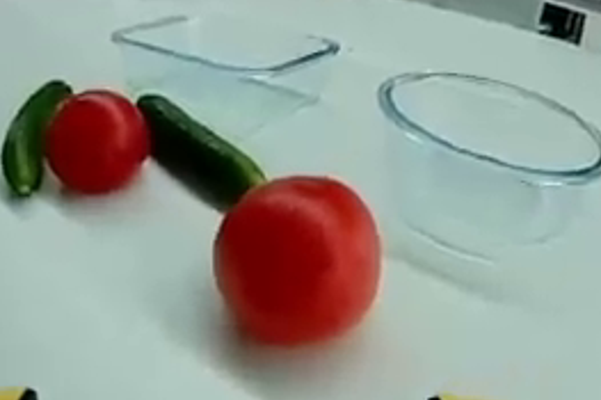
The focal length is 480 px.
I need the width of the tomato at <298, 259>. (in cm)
6.8
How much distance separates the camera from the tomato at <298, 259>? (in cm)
17.9
